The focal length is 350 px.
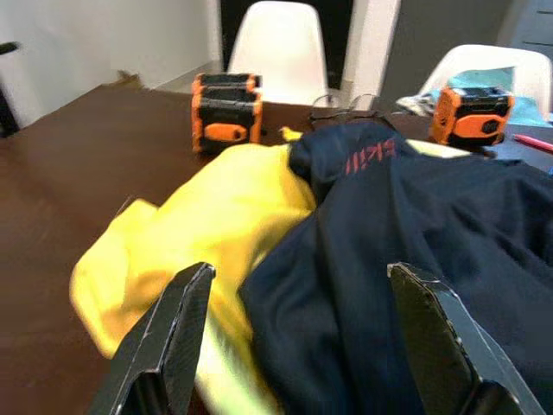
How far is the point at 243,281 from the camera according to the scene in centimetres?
20.5

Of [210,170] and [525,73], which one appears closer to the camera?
[210,170]

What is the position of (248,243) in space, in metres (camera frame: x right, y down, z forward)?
(-0.019, 0.022, 0.222)

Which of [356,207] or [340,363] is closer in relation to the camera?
[340,363]

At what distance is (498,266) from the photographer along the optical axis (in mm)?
179

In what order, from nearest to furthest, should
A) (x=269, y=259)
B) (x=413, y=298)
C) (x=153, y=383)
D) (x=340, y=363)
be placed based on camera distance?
1. (x=153, y=383)
2. (x=413, y=298)
3. (x=340, y=363)
4. (x=269, y=259)

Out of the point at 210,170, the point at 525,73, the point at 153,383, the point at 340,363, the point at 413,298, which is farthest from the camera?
the point at 525,73

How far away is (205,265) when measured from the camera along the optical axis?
106mm

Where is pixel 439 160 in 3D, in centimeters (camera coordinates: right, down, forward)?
(11.9, -3.6, 26.2)

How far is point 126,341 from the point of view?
0.240 feet

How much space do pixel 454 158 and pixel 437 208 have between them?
7.4cm

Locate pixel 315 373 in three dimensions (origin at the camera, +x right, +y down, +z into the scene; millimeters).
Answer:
(16, 72, 155)

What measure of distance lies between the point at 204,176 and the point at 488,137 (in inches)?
17.82

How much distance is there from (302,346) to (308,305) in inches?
0.86

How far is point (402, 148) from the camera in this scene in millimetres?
288

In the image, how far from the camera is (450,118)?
50.7 centimetres

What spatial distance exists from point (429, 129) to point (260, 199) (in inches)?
17.39

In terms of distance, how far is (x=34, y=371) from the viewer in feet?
0.766

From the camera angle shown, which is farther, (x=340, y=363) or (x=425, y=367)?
(x=340, y=363)

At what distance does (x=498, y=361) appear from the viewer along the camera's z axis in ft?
0.219

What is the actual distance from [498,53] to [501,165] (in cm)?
88.9

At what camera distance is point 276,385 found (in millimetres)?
158

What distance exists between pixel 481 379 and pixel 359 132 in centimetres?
25.8
